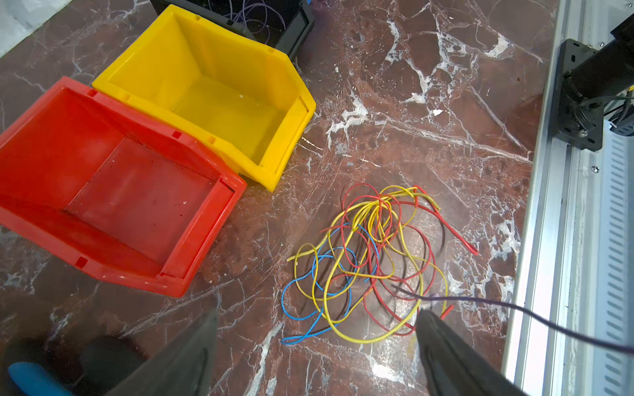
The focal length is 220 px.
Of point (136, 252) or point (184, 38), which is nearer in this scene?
point (136, 252)

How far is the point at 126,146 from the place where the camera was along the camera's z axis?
0.881ft

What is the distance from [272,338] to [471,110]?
39.4 cm

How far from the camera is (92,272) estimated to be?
0.526 feet

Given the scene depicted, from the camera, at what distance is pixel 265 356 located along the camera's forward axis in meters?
0.220

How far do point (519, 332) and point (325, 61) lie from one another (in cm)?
40.7

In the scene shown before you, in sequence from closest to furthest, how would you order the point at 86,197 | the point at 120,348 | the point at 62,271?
the point at 120,348 → the point at 62,271 → the point at 86,197

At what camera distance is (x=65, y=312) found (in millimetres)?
217

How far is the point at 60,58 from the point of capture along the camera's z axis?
300 millimetres

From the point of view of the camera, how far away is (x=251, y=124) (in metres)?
0.292

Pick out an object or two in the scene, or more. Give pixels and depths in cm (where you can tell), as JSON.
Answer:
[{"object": "dark strand", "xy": [514, 308]}, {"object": "red bin", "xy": [206, 236], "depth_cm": 21.6}, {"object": "yellow bin", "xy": [291, 137], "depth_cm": 25.6}]

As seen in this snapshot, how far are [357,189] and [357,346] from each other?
16.2 cm

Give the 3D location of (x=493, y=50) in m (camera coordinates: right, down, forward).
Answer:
(0.302, -0.233, 0.377)

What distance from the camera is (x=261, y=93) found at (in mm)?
291

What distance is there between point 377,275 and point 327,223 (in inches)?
3.06

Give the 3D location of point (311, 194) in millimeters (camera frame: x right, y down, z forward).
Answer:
(-5, -3, 274)

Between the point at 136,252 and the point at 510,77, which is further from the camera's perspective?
the point at 510,77

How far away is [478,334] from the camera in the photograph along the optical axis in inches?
9.53
